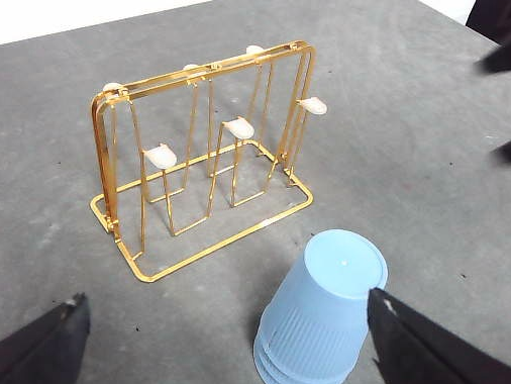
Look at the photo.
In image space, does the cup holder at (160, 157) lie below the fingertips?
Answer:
No.
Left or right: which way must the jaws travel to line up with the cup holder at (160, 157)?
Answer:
Left, I think.
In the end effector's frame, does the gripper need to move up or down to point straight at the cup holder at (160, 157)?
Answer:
The gripper should go down.
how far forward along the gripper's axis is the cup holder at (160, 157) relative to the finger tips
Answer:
The cup holder at (160, 157): 9.4 inches.
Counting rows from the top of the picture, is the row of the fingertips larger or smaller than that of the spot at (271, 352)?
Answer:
The row number is smaller for the fingertips.
